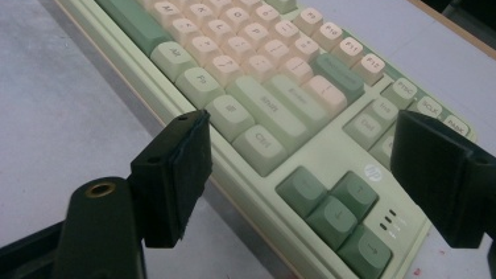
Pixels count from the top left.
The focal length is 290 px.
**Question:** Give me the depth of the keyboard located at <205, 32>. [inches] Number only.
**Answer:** 7.1

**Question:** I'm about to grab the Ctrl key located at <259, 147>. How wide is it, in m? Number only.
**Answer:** 0.022

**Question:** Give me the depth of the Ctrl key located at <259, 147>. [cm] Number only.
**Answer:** 13.6

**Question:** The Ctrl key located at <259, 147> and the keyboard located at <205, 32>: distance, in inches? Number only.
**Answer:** 3.5

